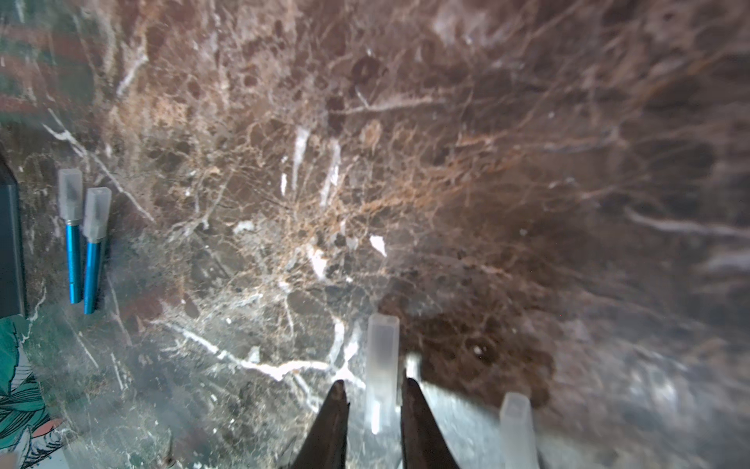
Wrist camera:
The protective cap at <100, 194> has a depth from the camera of 7 inches.
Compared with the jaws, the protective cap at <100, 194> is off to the left.
